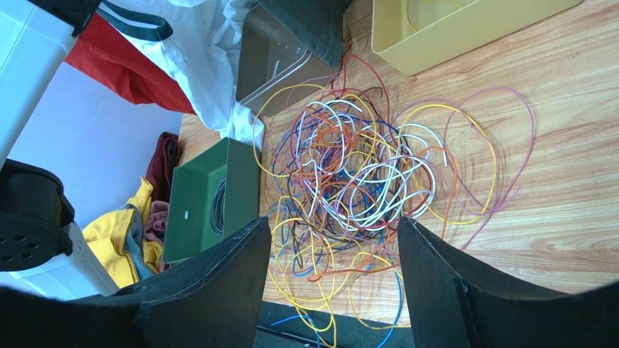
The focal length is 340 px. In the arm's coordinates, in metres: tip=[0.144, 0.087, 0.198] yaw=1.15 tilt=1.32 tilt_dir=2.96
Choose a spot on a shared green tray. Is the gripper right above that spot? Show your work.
Shared green tray: at (228, 160)
Going straight down, the gripper lands at: (492, 265)
Gap right in the picture ≈ -0.340 m
Gap up in the picture ≈ 0.182 m
Picture right, in the arm's axes = (cos(yaw), sin(yaw)) = (cos(1.15), sin(1.15)) = (0.408, 0.913)
Picture up, in the arm's axes = (-sin(yaw), cos(yaw)) = (-0.913, 0.408)
Move = gap right × picture right + gap up × picture up = -0.340 × (0.408, 0.913) + 0.182 × (-0.913, 0.408) = (-0.305, -0.236) m
Goal = tip + move = (0.144, 0.087) + (-0.305, -0.236) = (-0.161, -0.149) m
Distance to move = √((-0.305)² + (-0.236)²) = 0.386 m
Lined up (within 0.02 m)? 0.386 ≥ 0.02, so no
